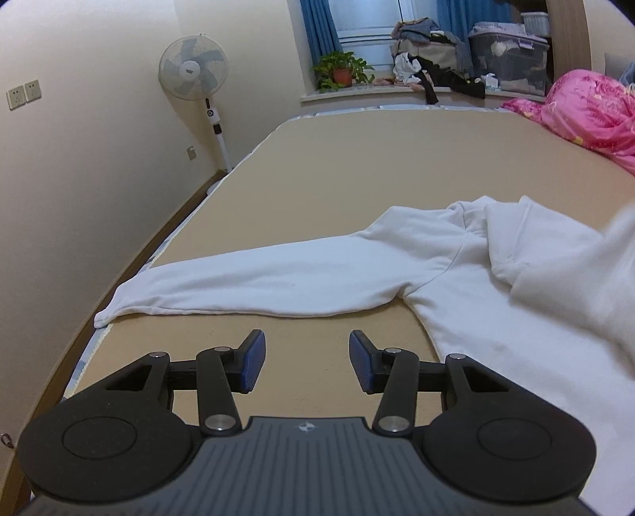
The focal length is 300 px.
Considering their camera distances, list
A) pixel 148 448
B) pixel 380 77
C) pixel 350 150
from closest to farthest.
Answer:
pixel 148 448, pixel 350 150, pixel 380 77

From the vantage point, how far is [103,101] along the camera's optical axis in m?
1.120

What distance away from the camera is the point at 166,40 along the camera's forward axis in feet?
4.624

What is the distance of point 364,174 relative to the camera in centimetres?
62.0

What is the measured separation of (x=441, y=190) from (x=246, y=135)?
6.314 feet

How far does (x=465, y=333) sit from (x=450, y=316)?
0.026m

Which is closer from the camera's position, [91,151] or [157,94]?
[91,151]

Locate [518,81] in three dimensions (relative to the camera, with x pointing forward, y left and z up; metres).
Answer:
(1.521, -1.636, 1.455)

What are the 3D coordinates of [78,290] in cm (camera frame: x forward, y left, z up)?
(112.8, 109.1, -10.0)

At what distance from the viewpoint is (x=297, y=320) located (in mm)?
329

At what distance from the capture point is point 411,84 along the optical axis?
171.8cm

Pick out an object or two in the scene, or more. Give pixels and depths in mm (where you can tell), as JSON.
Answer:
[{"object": "bright pink quilt", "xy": [586, 113]}, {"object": "broad tan bed", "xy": [377, 159], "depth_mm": 691}, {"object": "potted plant", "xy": [342, 69], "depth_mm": 2018}, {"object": "clear storage box", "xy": [510, 55]}, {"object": "window sill", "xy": [357, 92]}, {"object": "white pedestal fan", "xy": [194, 74], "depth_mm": 1510}]

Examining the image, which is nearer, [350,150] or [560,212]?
[560,212]

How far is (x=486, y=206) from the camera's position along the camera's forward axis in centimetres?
36.8

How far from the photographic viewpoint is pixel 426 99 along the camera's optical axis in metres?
1.729

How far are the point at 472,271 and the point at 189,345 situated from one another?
347mm

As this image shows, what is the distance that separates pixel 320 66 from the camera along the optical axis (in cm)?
201.1

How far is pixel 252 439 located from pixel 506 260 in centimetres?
36.0
